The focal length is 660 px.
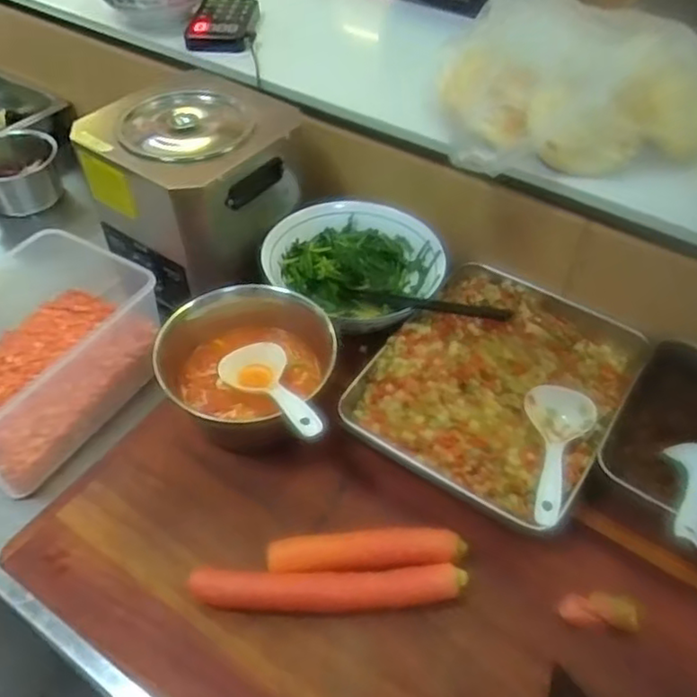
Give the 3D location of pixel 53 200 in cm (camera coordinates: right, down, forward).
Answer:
(-43.5, -21.8, 96.8)

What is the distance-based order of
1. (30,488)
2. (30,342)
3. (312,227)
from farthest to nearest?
(312,227) → (30,342) → (30,488)

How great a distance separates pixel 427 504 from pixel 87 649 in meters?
0.321

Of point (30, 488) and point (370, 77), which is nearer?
point (30, 488)

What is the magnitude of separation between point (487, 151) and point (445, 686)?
49.2cm

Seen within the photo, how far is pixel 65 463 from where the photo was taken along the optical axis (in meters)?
0.668

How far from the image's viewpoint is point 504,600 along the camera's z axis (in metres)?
0.571

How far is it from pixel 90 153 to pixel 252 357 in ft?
0.935

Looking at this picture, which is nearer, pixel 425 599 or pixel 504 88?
pixel 425 599

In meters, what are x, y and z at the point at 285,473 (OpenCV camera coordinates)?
(-0.062, 0.123, 0.646)

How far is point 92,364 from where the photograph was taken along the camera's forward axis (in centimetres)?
68.2

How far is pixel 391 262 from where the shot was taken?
80.9 cm

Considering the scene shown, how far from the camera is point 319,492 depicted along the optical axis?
0.635m

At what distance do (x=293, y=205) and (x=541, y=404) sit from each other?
0.380 m

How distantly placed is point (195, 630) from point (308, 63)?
859 millimetres

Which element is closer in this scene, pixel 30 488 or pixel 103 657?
pixel 103 657

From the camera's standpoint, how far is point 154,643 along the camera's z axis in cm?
54.3

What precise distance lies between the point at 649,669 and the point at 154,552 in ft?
1.396

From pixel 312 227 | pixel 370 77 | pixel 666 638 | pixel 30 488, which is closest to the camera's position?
pixel 666 638

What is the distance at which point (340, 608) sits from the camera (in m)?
0.560

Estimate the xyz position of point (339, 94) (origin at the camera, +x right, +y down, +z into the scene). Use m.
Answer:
(-0.014, -0.404, 1.049)

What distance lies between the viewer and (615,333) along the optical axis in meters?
0.707

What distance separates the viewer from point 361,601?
0.558 m
